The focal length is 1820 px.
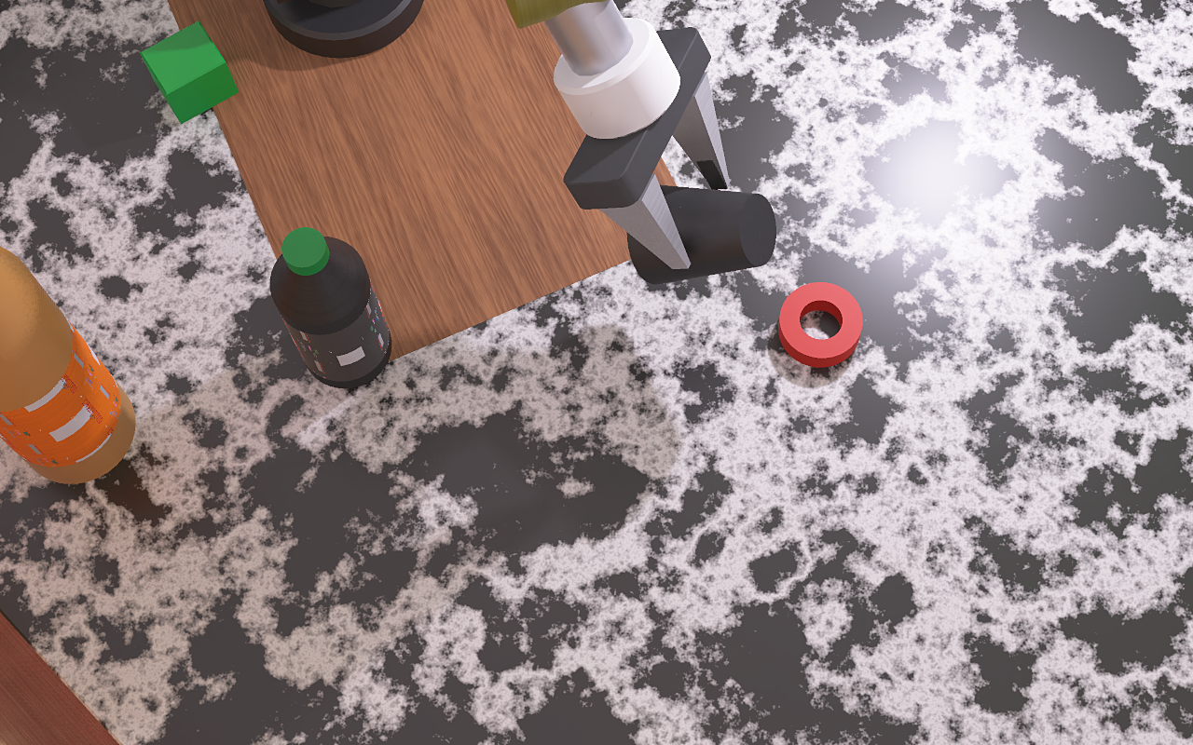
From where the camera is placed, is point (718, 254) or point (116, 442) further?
point (116, 442)

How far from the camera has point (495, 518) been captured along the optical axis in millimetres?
1333

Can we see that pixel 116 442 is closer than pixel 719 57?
Yes

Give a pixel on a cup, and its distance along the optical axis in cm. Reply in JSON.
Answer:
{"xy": [711, 234], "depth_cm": 125.0}

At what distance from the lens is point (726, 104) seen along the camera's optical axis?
57.17 inches

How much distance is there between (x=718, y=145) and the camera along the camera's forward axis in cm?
127.5

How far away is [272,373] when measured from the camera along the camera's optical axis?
1382mm

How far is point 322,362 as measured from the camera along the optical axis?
1328 millimetres

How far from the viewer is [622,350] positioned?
137.8 cm

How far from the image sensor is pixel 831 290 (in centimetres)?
136.8

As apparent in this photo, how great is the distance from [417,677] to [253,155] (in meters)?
0.446

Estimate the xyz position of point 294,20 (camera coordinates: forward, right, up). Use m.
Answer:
(1.455, -0.242, 0.281)

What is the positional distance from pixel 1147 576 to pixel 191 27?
840mm

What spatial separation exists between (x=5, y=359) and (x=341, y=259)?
0.770ft

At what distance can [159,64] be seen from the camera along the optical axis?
1429mm

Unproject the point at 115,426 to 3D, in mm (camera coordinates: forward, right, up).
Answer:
(1327, -351, -40)

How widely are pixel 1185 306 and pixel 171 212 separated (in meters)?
0.786

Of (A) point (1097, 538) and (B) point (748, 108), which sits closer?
(A) point (1097, 538)
